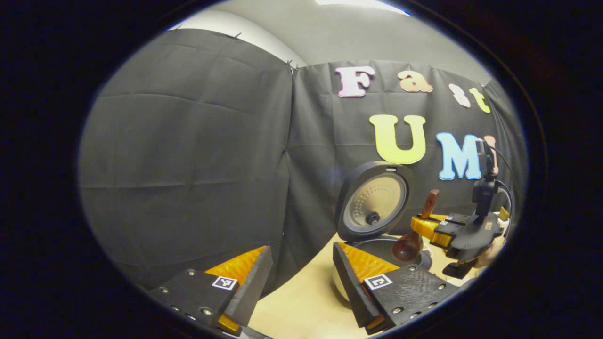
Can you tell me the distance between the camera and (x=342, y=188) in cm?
36.7

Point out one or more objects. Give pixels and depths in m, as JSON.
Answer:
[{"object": "wooden spoon", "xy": [414, 235], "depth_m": 0.207}, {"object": "rice cooker", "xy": [377, 207], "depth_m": 0.375}]

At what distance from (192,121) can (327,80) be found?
927 mm

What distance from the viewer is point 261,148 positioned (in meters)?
0.80

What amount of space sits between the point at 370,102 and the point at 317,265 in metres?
1.01

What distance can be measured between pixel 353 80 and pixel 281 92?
522mm

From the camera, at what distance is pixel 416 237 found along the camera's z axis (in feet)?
0.67

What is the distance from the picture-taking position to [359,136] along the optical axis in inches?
31.41

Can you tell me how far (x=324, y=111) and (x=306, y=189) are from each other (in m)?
0.57

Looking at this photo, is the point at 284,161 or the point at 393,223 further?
the point at 284,161

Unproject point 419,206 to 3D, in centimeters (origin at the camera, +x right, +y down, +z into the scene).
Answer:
(67.1, 22.8, 64.0)

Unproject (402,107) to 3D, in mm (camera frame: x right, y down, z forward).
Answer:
(613, -443, 694)

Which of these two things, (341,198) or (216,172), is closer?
(341,198)

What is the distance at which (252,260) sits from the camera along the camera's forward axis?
10.8 cm

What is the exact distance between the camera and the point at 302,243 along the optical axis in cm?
93.7

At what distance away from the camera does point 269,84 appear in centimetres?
83.8

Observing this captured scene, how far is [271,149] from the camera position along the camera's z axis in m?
0.86

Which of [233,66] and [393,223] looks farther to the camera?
[233,66]
